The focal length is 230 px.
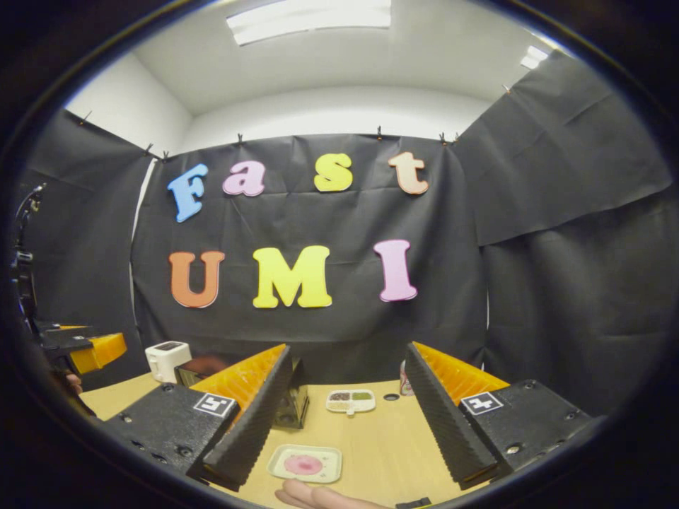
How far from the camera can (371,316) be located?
0.91m

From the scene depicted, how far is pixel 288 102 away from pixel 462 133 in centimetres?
143.3

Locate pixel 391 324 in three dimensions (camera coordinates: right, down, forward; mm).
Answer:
(223, 339, 913)

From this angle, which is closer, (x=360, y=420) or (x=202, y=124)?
(x=360, y=420)

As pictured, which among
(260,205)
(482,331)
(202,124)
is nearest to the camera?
(482,331)

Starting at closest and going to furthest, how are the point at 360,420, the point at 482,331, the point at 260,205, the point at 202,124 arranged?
1. the point at 360,420
2. the point at 482,331
3. the point at 260,205
4. the point at 202,124

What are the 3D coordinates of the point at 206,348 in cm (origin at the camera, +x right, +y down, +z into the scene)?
(-63.7, 50.4, 85.9)

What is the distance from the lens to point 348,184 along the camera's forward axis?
106.3 cm

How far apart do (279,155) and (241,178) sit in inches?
9.96

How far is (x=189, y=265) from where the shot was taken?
3.066ft

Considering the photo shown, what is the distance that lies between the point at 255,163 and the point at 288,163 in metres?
0.19

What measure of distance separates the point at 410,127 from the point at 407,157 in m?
0.50

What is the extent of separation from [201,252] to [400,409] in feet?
3.63

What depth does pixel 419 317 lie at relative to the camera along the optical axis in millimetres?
914

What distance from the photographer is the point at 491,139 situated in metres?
0.76

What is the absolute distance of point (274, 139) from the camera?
112.0 centimetres

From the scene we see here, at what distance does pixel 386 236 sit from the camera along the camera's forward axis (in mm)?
1003

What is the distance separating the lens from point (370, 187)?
105.6 cm

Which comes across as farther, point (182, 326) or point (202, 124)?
point (202, 124)

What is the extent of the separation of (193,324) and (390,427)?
3.159 feet

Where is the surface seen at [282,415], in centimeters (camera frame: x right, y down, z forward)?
(-14.6, 45.2, 41.6)

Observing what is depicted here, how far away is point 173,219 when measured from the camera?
3.181ft
